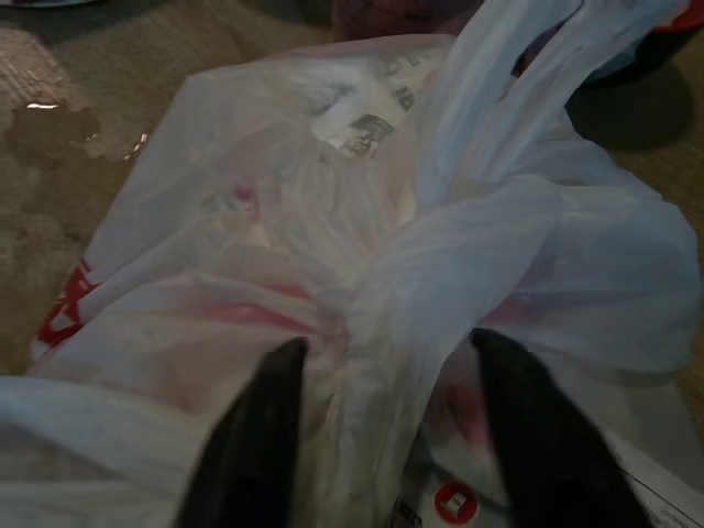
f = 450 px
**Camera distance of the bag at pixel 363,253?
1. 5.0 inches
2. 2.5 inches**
1

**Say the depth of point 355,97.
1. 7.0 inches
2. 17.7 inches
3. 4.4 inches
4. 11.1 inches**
1

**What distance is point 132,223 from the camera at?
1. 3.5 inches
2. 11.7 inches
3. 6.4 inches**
3

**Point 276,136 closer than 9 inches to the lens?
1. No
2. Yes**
2

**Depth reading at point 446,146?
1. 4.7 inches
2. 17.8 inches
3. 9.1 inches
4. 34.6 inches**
1

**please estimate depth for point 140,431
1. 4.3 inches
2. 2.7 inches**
1

